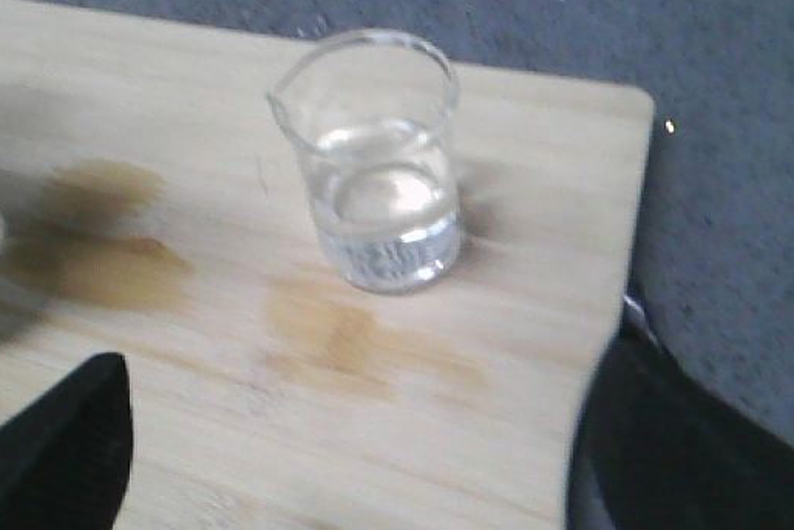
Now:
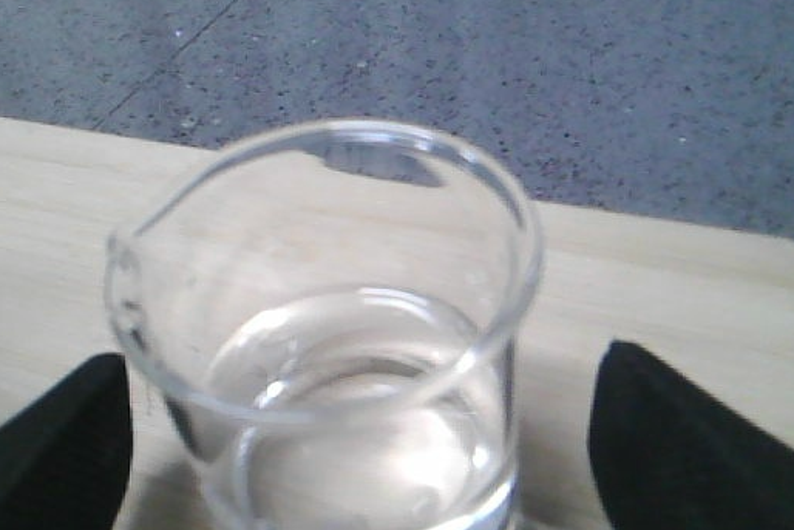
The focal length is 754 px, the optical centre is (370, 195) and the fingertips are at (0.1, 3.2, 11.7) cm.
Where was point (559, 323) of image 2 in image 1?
[491, 141]
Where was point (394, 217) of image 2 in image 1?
[394, 80]
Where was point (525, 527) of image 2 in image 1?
[466, 238]
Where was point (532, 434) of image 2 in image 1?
[470, 197]
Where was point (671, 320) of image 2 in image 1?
[554, 138]
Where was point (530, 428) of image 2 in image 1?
[470, 194]
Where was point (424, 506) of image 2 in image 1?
[411, 215]
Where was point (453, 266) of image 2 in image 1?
[422, 105]
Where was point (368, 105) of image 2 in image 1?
out of view
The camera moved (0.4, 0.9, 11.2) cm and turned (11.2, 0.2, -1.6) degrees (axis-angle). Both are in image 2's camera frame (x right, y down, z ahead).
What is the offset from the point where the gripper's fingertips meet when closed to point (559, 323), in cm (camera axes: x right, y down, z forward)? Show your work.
In image 1: (491, 141)
Lens distortion: small
With the camera's turn undone = (491, 141) rotated by (-11.2, -0.2, 1.6) degrees = (488, 292)
Shift in x = 488 - 559 = -71 px
Pixels from centre = 488 - 370 = 118 px
Depth = (focal length · move right - pixels from centre · move ahead) / shift = (754 · 0.4 - 118 · 11.2) / (-71) = (301.6 - 1321.6) / (-71) = -1020 / (-71) = 14.4 cm
Right of the camera = (x - centre x) · depth / focal length = (559 - 370) · 14.4 / 754 = 3.6 cm
Down from the camera = (y - centre y) · depth / focal length = (323 - 195) · 14.4 / 754 = 2.4 cm
Offset = (right, down, depth) - fingertips = (3.6, 2.4, 14.4) - (0.1, 3.2, 11.7) = (3.5, -0.8, 2.7) cm
Between the fingers? no
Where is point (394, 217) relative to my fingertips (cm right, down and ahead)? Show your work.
In image 1: (394, 80)
Lens distortion: small, but the parallax is too slight for a reliable depth
Estimated depth ≈ 18.0 cm
Right of the camera = (x - centre x) · depth / focal length = (394 - 370) · 18.0 / 754 = 0.6 cm
Down from the camera = (y - centre y) · depth / focal length = (217 - 195) · 18.0 / 754 = 0.5 cm
Offset = (right, down, depth) - fingertips = (0.6, 0.5, 18.0) - (0.1, 3.2, 11.7) = (0.5, -2.7, 6.3) cm
Between the fingers? no
